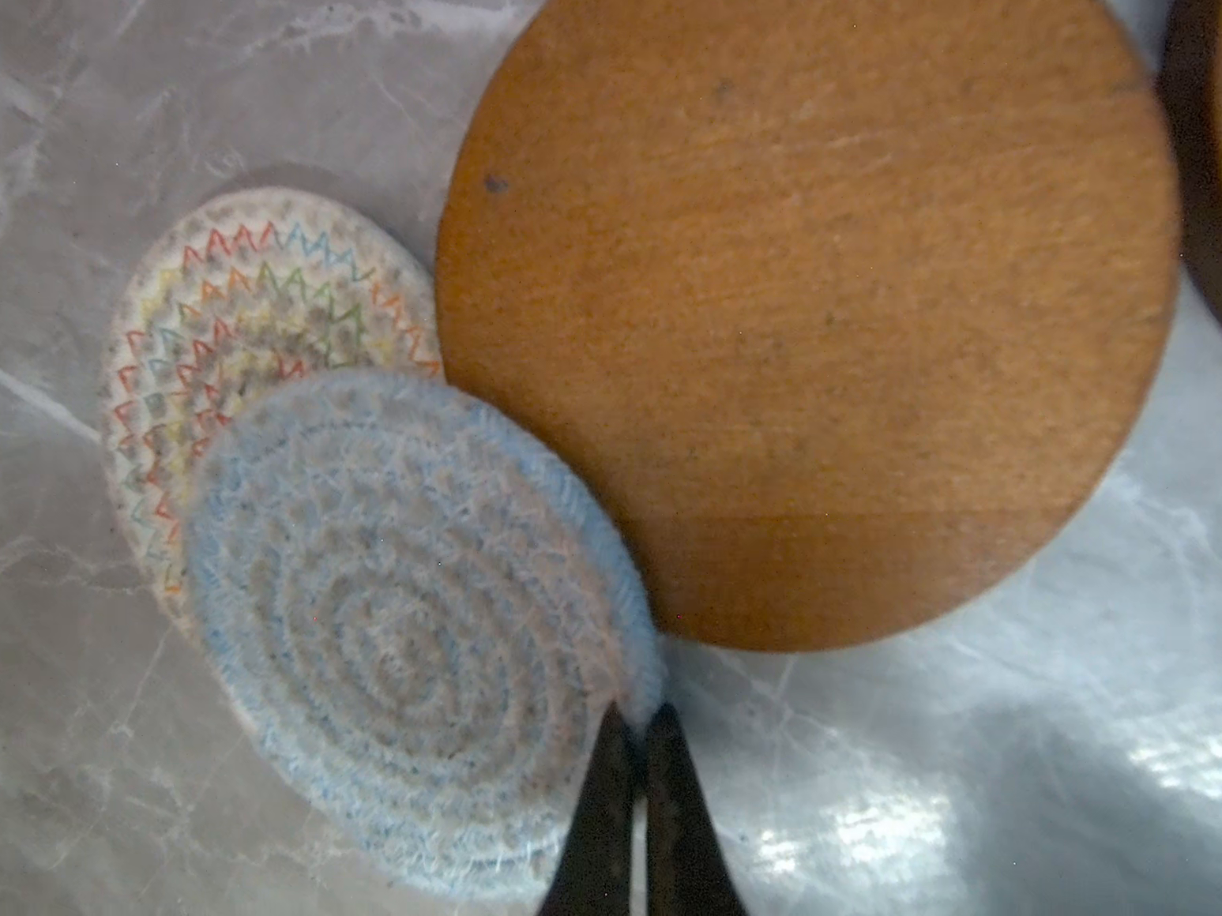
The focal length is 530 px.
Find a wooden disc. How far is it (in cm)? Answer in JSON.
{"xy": [804, 313], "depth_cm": 8.0}
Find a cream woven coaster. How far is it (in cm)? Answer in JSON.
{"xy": [230, 313], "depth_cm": 11.8}
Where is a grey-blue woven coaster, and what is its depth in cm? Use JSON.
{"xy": [409, 625], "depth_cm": 9.8}
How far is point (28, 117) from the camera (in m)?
0.139
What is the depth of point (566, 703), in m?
0.091
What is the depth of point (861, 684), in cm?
9.4
